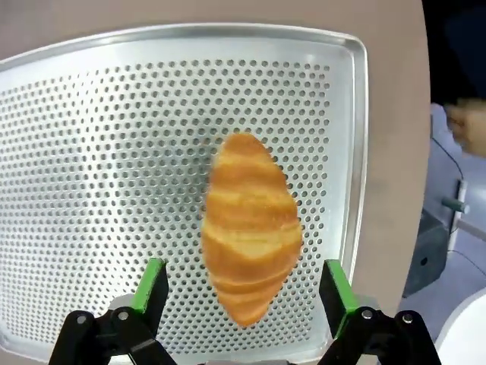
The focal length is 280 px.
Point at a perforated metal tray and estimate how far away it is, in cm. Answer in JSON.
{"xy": [117, 119], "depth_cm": 17.7}
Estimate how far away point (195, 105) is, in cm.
18.5
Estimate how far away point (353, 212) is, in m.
0.214
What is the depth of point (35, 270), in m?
0.192
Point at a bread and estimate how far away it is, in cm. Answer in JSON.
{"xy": [252, 233], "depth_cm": 16.0}
